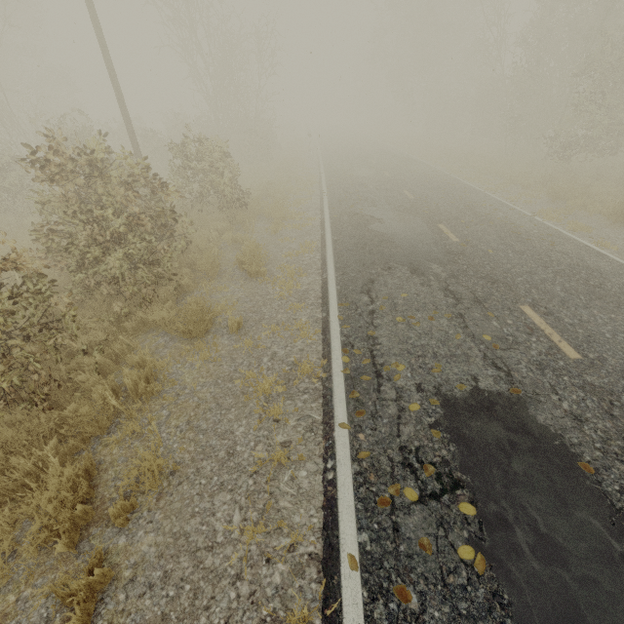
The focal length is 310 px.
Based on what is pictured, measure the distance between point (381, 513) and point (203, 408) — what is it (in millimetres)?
2767

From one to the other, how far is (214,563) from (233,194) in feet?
35.7

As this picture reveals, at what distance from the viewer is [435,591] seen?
2.61 m

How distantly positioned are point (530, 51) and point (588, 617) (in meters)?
28.1

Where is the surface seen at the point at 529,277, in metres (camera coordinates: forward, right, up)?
(6.98, 4.88, 0.77)

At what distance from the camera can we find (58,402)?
4996 millimetres

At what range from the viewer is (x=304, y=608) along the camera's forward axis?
99.0 inches

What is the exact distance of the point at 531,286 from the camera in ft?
21.8

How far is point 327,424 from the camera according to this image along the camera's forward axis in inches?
163

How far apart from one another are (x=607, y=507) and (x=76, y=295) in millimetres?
9057

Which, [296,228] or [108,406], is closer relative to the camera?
[108,406]

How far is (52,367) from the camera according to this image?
5293mm

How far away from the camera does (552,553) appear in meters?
2.76

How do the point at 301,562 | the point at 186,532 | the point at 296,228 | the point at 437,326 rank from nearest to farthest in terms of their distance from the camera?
the point at 301,562 < the point at 186,532 < the point at 437,326 < the point at 296,228

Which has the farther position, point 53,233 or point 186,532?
point 53,233

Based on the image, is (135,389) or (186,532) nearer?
(186,532)

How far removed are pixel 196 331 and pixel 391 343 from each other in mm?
3522

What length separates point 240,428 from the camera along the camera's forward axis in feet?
13.9

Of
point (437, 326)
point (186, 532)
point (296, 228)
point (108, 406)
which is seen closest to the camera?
point (186, 532)

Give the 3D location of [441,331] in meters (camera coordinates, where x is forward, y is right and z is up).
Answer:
(5.49, 2.27, -0.33)

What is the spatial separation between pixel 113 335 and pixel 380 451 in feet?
16.3

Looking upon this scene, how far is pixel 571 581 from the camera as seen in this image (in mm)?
2594

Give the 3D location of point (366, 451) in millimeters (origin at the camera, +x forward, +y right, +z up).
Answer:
(3709, 643, -1663)
